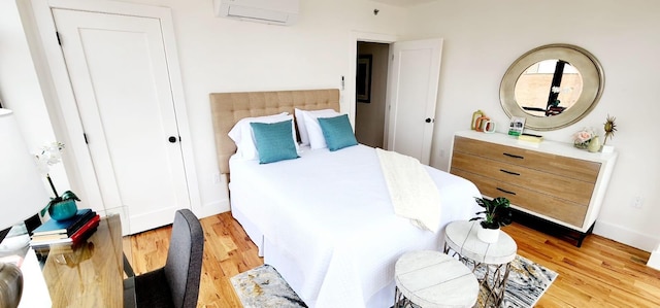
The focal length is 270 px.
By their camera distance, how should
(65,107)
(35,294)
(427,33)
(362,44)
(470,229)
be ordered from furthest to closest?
(362,44) → (427,33) → (65,107) → (470,229) → (35,294)

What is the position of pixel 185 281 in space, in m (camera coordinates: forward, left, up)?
(1.09, 0.58, -0.51)

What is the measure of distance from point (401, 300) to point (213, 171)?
2.20 metres

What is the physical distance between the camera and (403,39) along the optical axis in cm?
410

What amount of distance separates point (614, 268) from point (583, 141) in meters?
1.09

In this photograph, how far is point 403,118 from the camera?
161 inches

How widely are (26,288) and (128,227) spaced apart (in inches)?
24.4

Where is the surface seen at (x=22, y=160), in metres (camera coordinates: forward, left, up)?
(0.82, 0.93, -0.02)

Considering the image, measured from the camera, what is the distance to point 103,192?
7.93 ft

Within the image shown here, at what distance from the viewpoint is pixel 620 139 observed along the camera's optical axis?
2469 mm

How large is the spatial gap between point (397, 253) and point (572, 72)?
103 inches

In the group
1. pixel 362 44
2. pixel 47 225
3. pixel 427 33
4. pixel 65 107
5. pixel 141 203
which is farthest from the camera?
pixel 362 44

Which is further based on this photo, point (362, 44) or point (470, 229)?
point (362, 44)

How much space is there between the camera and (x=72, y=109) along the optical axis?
215 cm

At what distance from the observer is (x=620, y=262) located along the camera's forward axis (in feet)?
7.47

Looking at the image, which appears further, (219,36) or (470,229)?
(219,36)

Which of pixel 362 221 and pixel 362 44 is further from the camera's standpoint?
pixel 362 44

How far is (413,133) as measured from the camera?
4.01m

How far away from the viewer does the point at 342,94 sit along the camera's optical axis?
3.72m

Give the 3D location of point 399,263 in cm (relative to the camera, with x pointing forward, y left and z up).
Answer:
(149, -38, -60)

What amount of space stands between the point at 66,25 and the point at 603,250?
4.77 metres

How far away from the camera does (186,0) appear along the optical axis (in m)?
2.42

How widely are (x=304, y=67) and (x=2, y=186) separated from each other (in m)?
2.82
